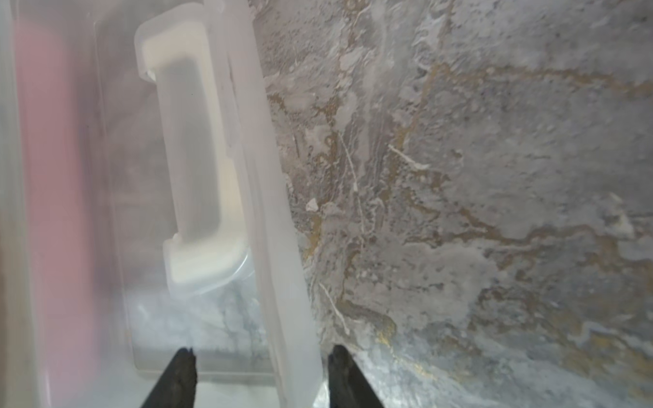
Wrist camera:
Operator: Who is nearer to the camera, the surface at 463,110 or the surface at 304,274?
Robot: the surface at 463,110
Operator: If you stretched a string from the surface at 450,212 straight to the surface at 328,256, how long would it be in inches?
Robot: 2.1 in
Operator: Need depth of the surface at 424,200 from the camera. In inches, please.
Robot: 5.6 in
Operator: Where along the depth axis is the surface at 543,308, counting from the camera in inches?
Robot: 5.2 in
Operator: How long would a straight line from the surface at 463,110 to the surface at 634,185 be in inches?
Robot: 2.0 in
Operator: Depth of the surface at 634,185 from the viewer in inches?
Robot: 4.9 in
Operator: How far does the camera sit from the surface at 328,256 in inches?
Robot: 6.1 in
